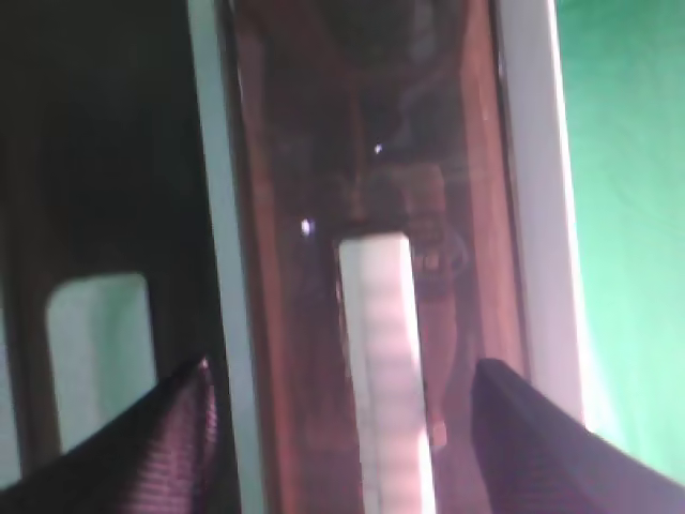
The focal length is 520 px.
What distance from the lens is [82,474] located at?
7.2 cm

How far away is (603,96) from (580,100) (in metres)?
0.01

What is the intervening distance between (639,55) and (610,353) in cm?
19.0

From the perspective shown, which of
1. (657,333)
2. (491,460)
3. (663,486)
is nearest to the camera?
(663,486)

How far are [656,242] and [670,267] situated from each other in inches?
0.69

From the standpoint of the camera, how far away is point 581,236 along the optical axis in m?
0.34

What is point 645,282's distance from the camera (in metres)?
0.34

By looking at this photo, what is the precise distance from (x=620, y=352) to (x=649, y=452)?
68 mm

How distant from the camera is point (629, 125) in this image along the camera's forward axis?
0.34m

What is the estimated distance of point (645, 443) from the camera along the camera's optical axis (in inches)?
13.47

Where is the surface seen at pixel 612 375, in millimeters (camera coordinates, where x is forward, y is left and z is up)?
(342, -173, -89)

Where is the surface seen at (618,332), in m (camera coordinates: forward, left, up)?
(0.340, -0.175, -0.061)

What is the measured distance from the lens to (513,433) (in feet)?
0.30

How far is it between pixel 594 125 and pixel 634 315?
0.406 feet

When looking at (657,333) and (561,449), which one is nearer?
(561,449)

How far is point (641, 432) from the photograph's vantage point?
34.2cm

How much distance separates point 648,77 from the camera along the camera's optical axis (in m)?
0.33

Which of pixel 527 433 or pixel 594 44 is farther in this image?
pixel 594 44

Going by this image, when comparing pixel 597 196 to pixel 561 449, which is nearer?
pixel 561 449

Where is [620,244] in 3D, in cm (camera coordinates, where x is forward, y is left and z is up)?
(33.8, -17.6, -0.4)

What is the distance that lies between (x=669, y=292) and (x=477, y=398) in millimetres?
282

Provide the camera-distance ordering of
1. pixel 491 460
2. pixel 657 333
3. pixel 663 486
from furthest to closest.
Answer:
1. pixel 657 333
2. pixel 491 460
3. pixel 663 486

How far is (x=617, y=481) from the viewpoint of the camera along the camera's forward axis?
0.230 ft
